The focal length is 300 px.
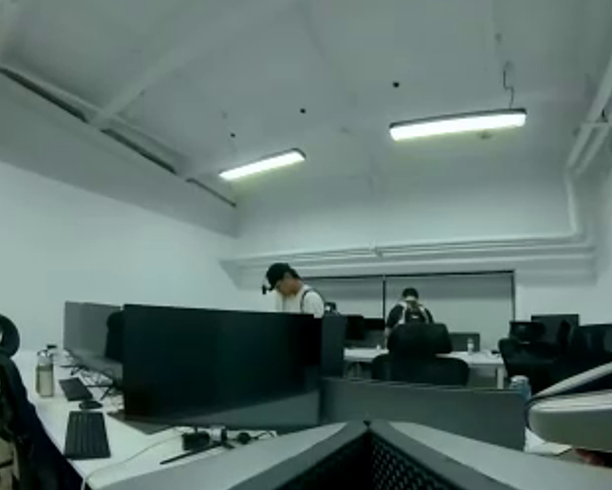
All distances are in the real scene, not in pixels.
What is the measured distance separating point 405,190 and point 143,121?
342.8cm

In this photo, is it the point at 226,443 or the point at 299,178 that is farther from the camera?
the point at 299,178

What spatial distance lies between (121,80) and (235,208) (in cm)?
279.4

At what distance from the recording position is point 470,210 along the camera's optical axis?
3198 millimetres

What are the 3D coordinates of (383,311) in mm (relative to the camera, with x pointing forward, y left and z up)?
(3865, -1040, -894)

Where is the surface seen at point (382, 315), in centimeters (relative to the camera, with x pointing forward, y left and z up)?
(387.3, -101.6, -95.1)

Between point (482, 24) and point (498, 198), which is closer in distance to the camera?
point (482, 24)

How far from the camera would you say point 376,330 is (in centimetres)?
378.5

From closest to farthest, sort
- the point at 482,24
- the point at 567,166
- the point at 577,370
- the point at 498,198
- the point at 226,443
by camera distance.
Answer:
the point at 226,443 → the point at 577,370 → the point at 482,24 → the point at 567,166 → the point at 498,198

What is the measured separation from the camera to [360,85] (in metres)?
2.785

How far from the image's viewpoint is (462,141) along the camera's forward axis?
124.01 inches

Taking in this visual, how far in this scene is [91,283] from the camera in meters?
3.128

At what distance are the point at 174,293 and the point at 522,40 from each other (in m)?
4.756

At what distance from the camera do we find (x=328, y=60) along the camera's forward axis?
254.5 cm

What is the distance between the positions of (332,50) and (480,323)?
3.375m

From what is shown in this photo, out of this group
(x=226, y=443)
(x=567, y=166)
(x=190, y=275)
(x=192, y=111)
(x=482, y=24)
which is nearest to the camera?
(x=226, y=443)

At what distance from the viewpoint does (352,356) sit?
322.5 centimetres

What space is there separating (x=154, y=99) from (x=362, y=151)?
250.8 cm

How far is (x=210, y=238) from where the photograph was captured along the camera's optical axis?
475.2 cm

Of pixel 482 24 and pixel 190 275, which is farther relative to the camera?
pixel 190 275

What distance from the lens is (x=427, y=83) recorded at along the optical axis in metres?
2.577

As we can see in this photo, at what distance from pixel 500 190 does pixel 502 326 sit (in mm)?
1662

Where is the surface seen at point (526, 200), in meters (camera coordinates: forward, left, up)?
(2.865, -2.492, 0.570)
